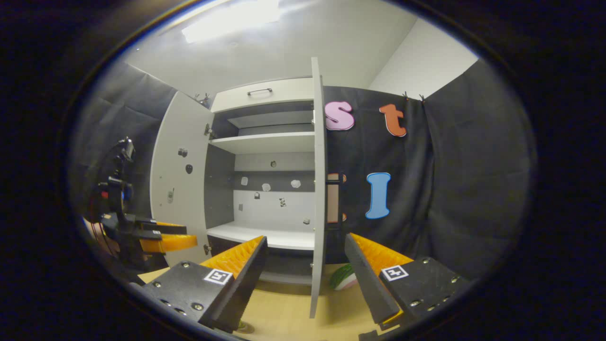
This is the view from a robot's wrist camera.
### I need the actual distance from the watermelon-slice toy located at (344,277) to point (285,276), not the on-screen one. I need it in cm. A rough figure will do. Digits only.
29

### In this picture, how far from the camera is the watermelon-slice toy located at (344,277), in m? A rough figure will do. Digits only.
0.56

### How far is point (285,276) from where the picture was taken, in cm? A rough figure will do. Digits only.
57

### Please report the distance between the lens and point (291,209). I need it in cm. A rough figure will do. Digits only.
78

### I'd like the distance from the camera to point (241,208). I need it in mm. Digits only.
814

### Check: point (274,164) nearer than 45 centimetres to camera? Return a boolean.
false

